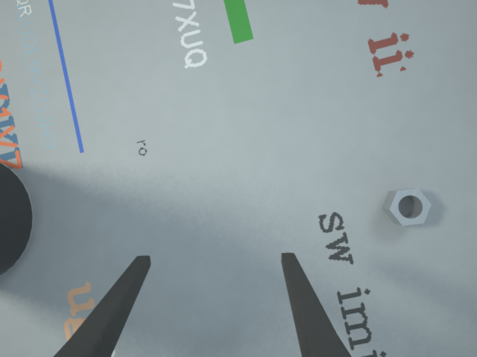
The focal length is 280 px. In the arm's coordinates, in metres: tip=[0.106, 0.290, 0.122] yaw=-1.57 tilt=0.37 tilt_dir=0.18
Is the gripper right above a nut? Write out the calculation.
Nut: at (417, 207)
Going straight down, the gripper lands at: (227, 239)
Gap right in the image ≈ 0.090 m
Gap up in the image ≈ 0.015 m
Image right, in the arm's axes = (cos(yaw), sin(yaw)) = (cos(-1.57), sin(-1.57)) = (0.001, -1.000)
Image up, in the arm's axes = (-sin(yaw), cos(yaw)) = (1.000, 0.001)
Move = gap right * image right + gap up * image up = 0.090 * (0.001, -1.000) + 0.015 * (1.000, 0.001) = (0.015, -0.090) m
Target = tip + move = (0.106, 0.290) + (0.015, -0.090) = (0.121, 0.200) m
Distance to move = sqrt(0.015^2 + (-0.090)^2) = 0.091 m
Lined up (within 0.02 m)? 0.091 >= 0.02, so no
